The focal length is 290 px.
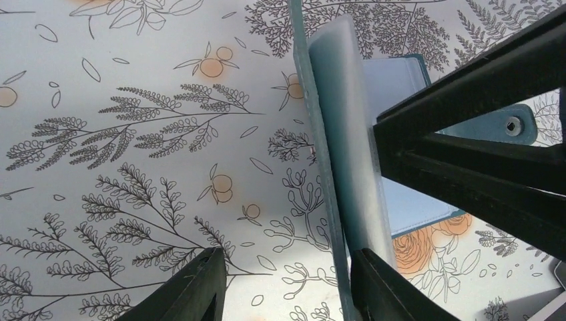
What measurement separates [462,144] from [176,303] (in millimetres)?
96

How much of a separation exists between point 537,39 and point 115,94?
6.05 inches

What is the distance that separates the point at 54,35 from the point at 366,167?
0.151m

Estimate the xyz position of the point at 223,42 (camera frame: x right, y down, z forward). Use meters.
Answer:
(-0.032, -0.063, 0.155)

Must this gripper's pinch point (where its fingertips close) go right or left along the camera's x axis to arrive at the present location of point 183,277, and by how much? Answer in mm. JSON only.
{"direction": "left", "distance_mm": 27}

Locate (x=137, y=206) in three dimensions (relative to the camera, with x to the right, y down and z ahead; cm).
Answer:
(-6.6, 2.1, 12.9)

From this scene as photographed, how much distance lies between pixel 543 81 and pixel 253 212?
116mm

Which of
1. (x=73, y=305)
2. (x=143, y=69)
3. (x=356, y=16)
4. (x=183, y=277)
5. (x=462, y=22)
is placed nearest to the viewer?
(x=183, y=277)

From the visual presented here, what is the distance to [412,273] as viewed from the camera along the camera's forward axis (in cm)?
16.2

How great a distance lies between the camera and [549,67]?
0.061m

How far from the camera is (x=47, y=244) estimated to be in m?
0.117

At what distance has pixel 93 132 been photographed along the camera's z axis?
0.129 metres

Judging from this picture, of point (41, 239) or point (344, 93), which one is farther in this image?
point (41, 239)

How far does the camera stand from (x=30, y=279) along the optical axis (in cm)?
11.4

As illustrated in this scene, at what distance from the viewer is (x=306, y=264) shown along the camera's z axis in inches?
5.74

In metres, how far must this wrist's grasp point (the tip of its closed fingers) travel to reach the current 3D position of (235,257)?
0.050

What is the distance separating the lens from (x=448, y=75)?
0.088 metres

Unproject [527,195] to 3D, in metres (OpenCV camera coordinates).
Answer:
(0.068, 0.010, 0.080)

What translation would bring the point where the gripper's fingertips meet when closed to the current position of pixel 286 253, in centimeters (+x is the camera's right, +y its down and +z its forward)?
(-0.1, 1.2, 4.9)

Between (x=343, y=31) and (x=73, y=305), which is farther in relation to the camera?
(x=73, y=305)

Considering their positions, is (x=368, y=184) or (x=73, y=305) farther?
(x=73, y=305)

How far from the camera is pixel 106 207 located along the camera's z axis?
4.94 inches

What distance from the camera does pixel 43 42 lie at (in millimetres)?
130

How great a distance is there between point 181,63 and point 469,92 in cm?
12.7

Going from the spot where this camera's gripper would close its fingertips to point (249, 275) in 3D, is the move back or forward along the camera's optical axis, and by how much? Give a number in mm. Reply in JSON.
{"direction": "forward", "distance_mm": 42}

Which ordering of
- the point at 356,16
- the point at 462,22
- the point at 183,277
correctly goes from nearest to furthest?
1. the point at 183,277
2. the point at 356,16
3. the point at 462,22

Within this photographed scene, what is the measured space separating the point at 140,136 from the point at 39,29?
2.59 inches
